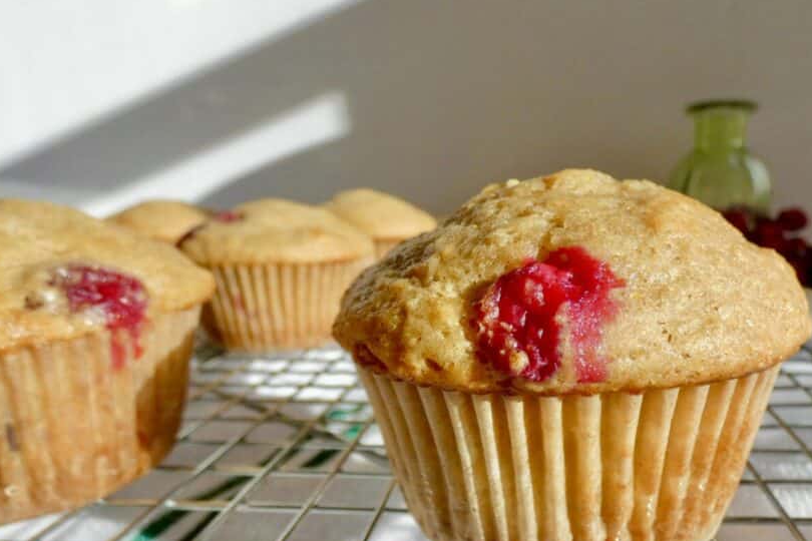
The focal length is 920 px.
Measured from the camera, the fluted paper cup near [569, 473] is 15.7 centimetres away.
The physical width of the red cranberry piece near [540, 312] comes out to 2.1 centimetres.
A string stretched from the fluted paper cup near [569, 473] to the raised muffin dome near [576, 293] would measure 3.3 centimetres.
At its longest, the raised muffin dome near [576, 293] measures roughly 7.3 centimetres.
